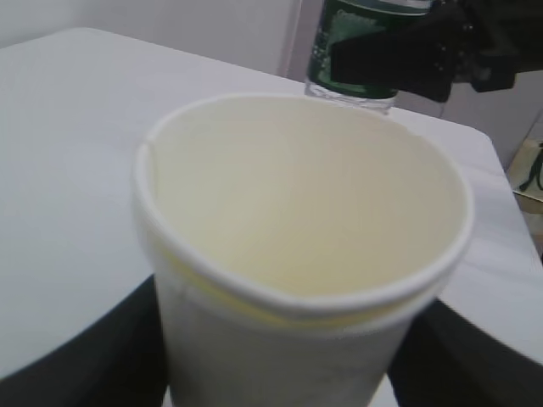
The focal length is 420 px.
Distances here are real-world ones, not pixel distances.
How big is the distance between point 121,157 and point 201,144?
10.32 inches

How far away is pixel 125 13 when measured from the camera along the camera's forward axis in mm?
695

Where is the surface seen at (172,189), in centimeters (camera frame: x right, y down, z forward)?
(-2.2, 0.0, 9.5)

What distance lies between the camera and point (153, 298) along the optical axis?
9.9 centimetres

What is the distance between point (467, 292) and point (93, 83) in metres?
0.404

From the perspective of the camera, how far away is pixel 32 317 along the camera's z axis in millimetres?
206

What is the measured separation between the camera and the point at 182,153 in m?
0.095

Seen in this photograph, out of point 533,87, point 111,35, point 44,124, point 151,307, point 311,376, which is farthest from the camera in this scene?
point 533,87

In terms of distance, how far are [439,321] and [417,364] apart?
12mm

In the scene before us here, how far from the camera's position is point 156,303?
98 millimetres

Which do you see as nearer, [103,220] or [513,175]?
[103,220]

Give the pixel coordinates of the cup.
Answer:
[296, 255]

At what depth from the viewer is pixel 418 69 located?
22.6 centimetres

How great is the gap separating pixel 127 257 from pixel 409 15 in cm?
20.9

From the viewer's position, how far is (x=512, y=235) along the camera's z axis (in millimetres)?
347

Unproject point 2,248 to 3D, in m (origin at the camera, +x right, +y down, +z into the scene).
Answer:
(-0.153, 0.033, 0.240)

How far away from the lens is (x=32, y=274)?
228 millimetres

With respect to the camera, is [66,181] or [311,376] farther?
[66,181]
